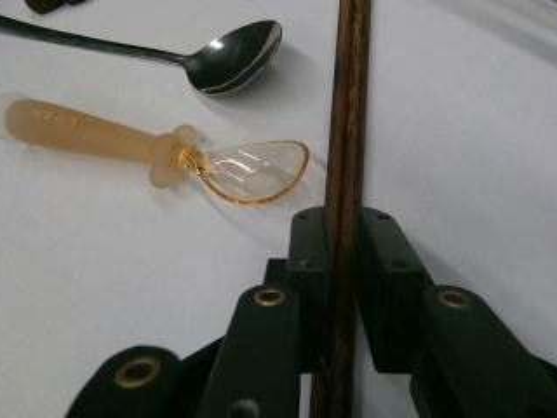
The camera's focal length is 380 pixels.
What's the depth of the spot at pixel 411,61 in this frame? 14.9 centimetres.
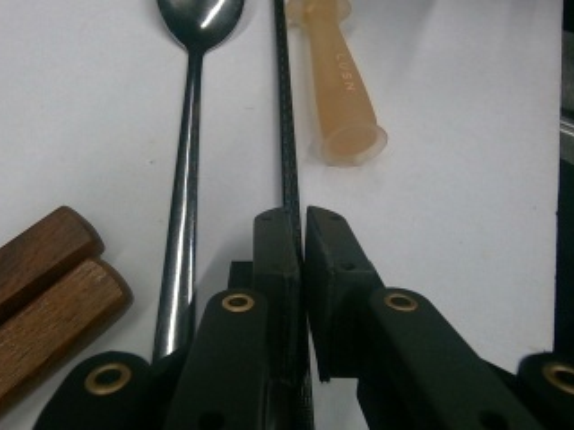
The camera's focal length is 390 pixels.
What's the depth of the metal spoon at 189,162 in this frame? 12.4 centimetres.
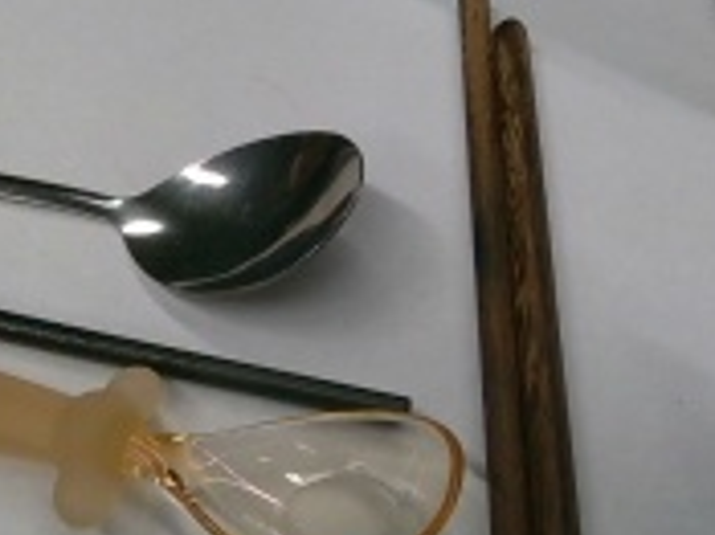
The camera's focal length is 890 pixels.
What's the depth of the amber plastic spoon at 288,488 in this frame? 13.2 centimetres.
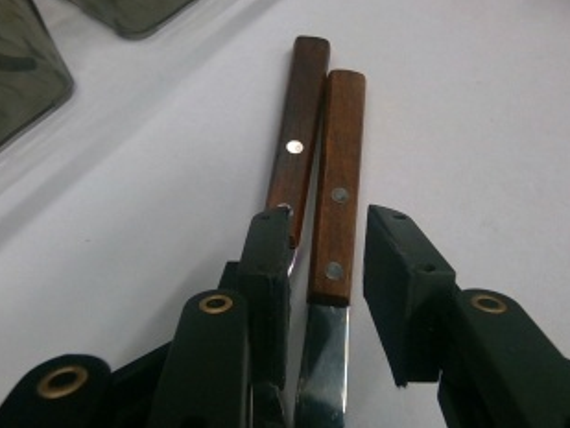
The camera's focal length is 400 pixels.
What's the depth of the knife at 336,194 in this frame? 13.8 centimetres.
